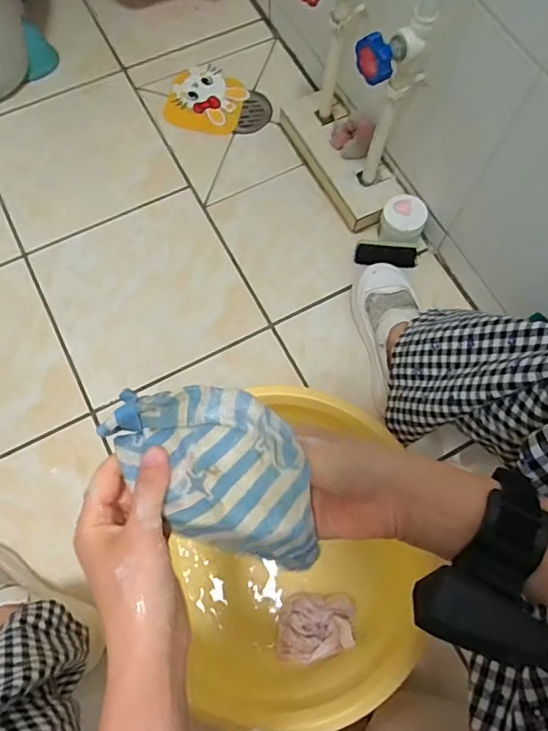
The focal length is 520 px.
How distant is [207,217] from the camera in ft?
2.968

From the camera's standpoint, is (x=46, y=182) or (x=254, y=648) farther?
(x=46, y=182)

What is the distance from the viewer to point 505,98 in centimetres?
60.7

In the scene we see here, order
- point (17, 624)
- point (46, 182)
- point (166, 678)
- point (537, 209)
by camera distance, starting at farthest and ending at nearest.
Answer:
point (46, 182) → point (537, 209) → point (17, 624) → point (166, 678)

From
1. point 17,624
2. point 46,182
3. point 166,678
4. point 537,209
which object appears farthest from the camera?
point 46,182

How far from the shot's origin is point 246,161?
0.950 metres

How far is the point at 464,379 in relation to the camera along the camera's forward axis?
0.499 metres

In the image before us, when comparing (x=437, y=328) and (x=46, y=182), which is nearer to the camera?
(x=437, y=328)

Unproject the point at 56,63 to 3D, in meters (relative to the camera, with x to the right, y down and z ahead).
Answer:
(-0.430, -0.595, 1.017)

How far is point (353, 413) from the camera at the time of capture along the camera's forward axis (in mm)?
652

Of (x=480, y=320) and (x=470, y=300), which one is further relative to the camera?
(x=470, y=300)

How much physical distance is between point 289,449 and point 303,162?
2.537 feet

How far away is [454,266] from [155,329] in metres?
0.505

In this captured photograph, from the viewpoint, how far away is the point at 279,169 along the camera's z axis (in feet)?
3.102

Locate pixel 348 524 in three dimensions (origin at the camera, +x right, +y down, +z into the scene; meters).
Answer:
(0.048, 0.102, 0.331)

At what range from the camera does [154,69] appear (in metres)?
1.018

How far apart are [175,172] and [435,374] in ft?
2.049

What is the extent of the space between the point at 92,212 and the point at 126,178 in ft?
0.292

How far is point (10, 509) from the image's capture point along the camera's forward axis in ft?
2.457

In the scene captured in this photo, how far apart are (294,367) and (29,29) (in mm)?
820

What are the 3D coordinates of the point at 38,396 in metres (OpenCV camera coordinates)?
(-0.364, 0.047, 0.797)

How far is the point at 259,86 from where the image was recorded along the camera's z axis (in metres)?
1.018

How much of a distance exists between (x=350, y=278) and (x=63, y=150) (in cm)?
58.0
